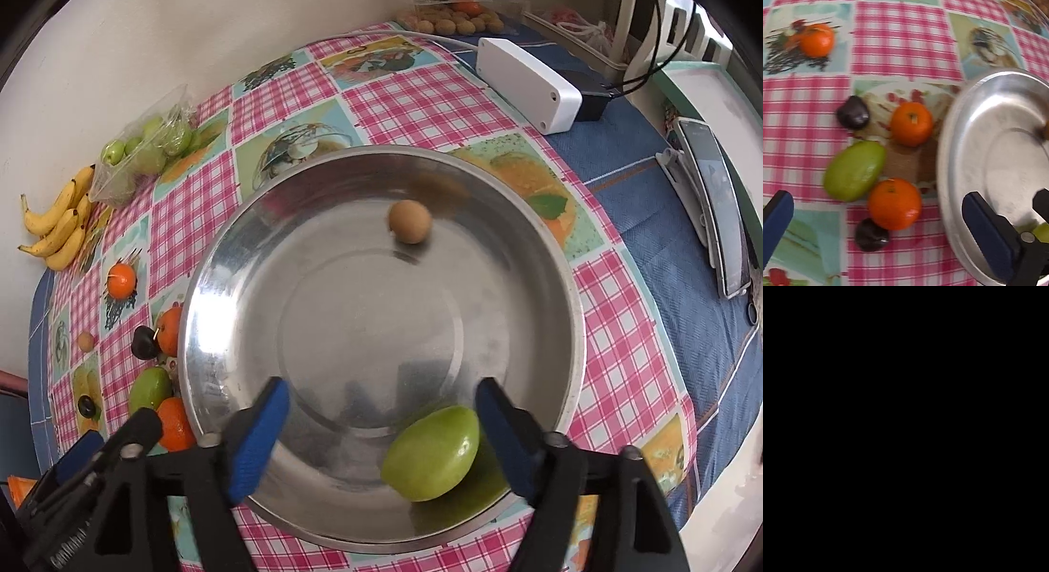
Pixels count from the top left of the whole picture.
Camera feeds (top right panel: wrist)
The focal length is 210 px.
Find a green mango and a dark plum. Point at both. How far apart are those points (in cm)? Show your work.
Green mango: pixel (855, 171), depth ≈ 14.6 cm
Dark plum: pixel (872, 235), depth ≈ 14.5 cm
Offset in the image plane ≈ 5.2 cm
Depth offset = 14.6 - 14.5 = 0.1 cm
Total distance = √(offset in the image plane² + depth offset²) = √(5.2² + 0.1²) = 5.2 cm
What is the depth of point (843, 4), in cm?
24.0
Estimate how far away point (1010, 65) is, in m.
0.232
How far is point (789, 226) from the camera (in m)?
0.156
